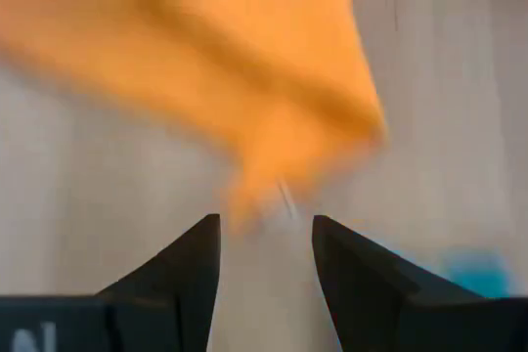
how far is the orange cloth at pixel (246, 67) off the gripper centerline, left or right? Measure in m. No need to be exact. Leave out the unit. Use signs: + is right.
-0.01

How far forward, along the gripper's axis, is the orange cloth from the tips of the jaws? Measure in m. No need to be exact. Leave out the unit.
0.11

Q: Based on the wrist camera image, which vertical direction must the end effector shift to point directly at the orange cloth?
up

